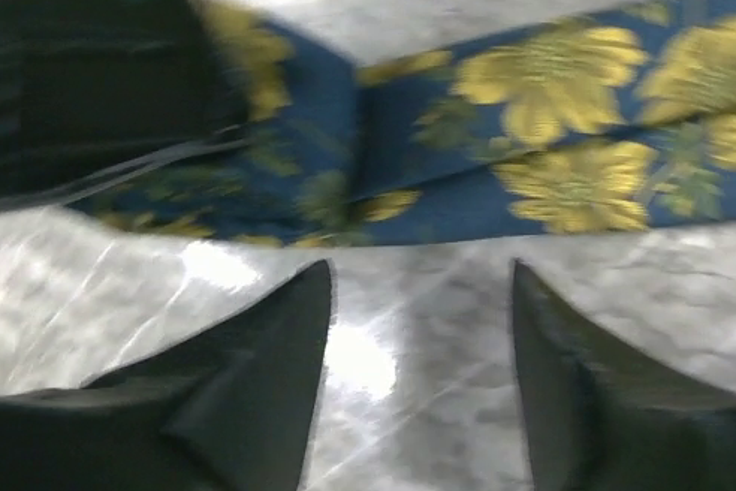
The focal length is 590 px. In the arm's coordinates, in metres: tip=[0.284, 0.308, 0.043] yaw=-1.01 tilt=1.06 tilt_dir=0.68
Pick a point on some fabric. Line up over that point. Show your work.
Fabric: at (732, 99)
Going straight down, the gripper lands at: (444, 283)
Offset right in the picture ≈ 0.082 m
Offset up in the picture ≈ 0.048 m
Picture right, in the arm's axes = (cos(yaw), sin(yaw)) = (cos(-1.01), sin(-1.01)) = (0.532, -0.847)
Picture up, in the arm's axes = (-sin(yaw), cos(yaw)) = (0.847, 0.532)
Move = offset right · picture right + offset up · picture up = 0.082 · (0.532, -0.847) + 0.048 · (0.847, 0.532) = (0.084, -0.044) m
Target = tip + move = (0.284, 0.308) + (0.084, -0.044) = (0.368, 0.264) m
Distance to move = √(0.084² + (-0.044)²) = 0.095 m
Already lined up (within 0.02 m)? 0.095 ≥ 0.02, so no
